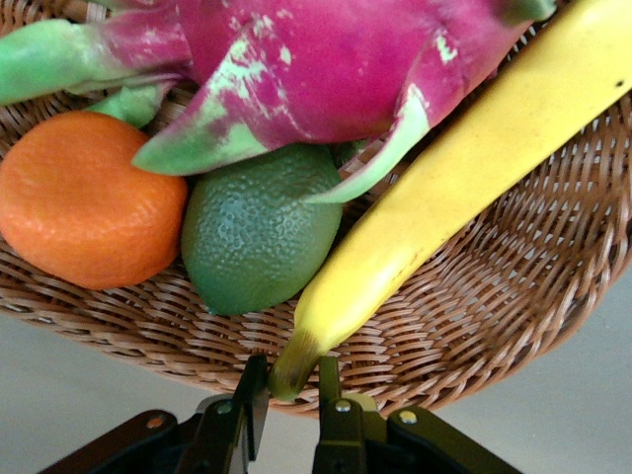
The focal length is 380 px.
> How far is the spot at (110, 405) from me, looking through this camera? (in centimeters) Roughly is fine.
26 centimeters.
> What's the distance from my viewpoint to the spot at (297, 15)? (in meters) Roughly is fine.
The spot at (297, 15) sits about 0.09 meters away.
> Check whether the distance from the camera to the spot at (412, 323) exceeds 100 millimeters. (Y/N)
Y
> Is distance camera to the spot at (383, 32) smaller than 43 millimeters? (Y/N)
N
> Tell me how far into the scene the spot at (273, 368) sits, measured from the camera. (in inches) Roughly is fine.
6 inches, roughly.
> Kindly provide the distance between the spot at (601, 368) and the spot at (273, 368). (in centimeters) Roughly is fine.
Just about 22 centimeters.
